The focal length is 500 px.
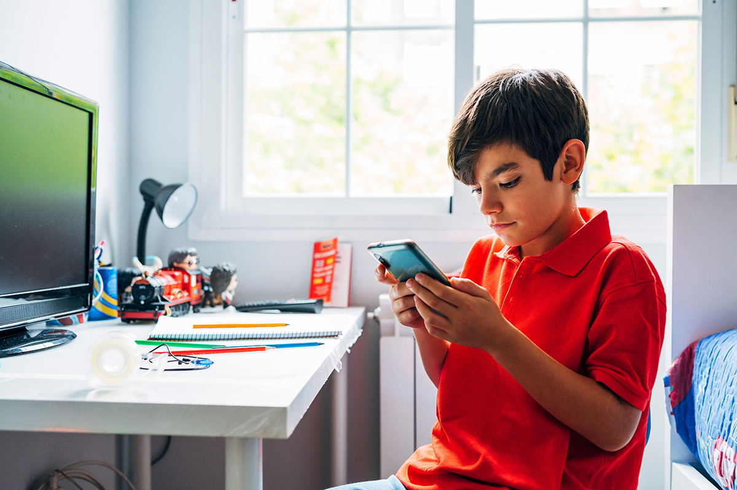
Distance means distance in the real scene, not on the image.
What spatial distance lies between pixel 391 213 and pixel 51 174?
34.3 inches

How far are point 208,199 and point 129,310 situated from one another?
47cm

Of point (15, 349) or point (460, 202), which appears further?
point (460, 202)

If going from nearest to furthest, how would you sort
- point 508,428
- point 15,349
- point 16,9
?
point 508,428
point 15,349
point 16,9

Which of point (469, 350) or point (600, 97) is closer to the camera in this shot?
point (469, 350)

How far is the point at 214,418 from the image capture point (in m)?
0.53

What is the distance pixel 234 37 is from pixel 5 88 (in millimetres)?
819

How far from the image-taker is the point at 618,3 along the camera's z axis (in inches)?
56.4

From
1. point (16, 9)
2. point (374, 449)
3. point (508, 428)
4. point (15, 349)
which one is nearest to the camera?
point (508, 428)

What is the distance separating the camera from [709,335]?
0.99 meters

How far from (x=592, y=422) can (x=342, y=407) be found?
2.54 ft

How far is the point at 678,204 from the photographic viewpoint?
100 cm

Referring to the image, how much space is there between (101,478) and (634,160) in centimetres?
167

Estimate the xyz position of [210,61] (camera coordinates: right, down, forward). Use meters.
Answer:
(-0.46, -0.54, 1.45)

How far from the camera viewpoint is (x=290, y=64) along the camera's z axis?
152 centimetres

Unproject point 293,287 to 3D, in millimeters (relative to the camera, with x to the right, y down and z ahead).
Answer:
(-217, 123, 1435)

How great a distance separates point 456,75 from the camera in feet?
4.61

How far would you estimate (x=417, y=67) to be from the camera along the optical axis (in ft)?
4.88

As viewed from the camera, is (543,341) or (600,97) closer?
(543,341)

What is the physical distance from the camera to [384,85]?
1.49 meters

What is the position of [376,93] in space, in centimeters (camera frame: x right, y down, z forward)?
(2, -45, 148)

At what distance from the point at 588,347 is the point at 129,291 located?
0.94 metres

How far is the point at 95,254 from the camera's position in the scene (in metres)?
1.12
